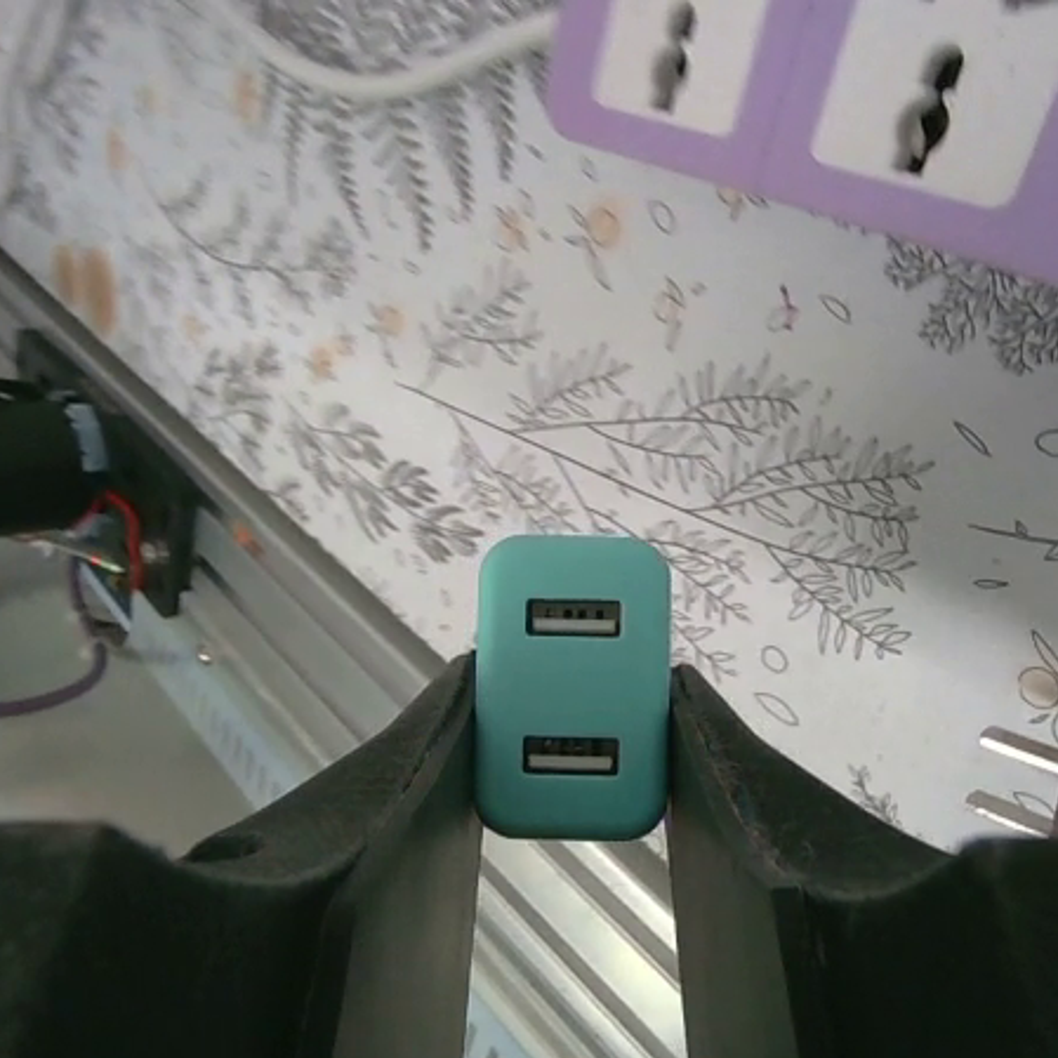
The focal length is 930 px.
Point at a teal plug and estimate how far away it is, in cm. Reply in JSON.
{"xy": [573, 625], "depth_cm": 12.1}
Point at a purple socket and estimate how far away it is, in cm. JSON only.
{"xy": [939, 109], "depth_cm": 13.2}
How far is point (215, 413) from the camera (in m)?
0.369
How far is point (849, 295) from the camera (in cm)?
17.8
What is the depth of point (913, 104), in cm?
13.4
